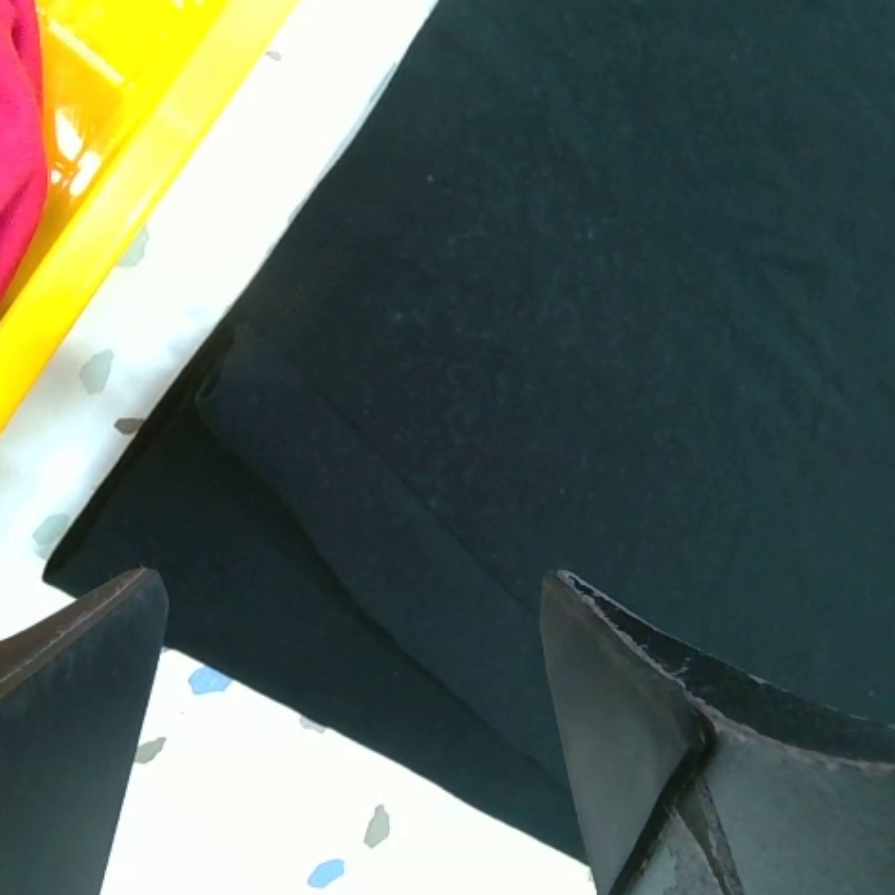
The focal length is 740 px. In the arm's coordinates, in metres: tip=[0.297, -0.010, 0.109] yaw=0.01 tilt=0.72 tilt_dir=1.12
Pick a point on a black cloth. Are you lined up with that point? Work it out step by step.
Black cloth: pixel (633, 280)
Where the gripper would land if lowered vertically: (249, 476)
Offset right in the picture ≈ 0.148 m
Offset up in the picture ≈ 0.064 m
Picture right, in the arm's axes = (cos(yaw), sin(yaw)) = (cos(0.01), sin(0.01)) = (1.000, 0.010)
Picture up, in the arm's axes = (-sin(yaw), cos(yaw)) = (-0.010, 1.000)
Move = offset right * picture right + offset up * picture up = 0.148 * (1.000, 0.010) + 0.064 * (-0.010, 1.000) = (0.147, 0.065) m
Target = tip + move = (0.297, -0.010) + (0.147, 0.065) = (0.444, 0.055) m
Distance to move = sqrt(0.147^2 + 0.065^2) = 0.161 m
Lined up (within 0.02 m)? 0.161 >= 0.02, so no
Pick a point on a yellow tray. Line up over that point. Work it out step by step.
Yellow tray: pixel (139, 71)
Where the gripper would land if lowered vertically: (249, 476)
Offset right in the picture ≈ -0.027 m
Offset up in the picture ≈ 0.116 m
Picture right, in the arm's axes = (cos(yaw), sin(yaw)) = (cos(0.01), sin(0.01)) = (1.000, 0.010)
Picture up, in the arm's axes = (-sin(yaw), cos(yaw)) = (-0.010, 1.000)
Move = offset right * picture right + offset up * picture up = -0.027 * (1.000, 0.010) + 0.116 * (-0.010, 1.000) = (-0.028, 0.116) m
Target = tip + move = (0.297, -0.010) + (-0.028, 0.116) = (0.269, 0.106) m
Distance to move = sqrt((-0.028)^2 + 0.116^2) = 0.119 m
Lined up already (within 0.02 m)? 0.119 >= 0.02, so no
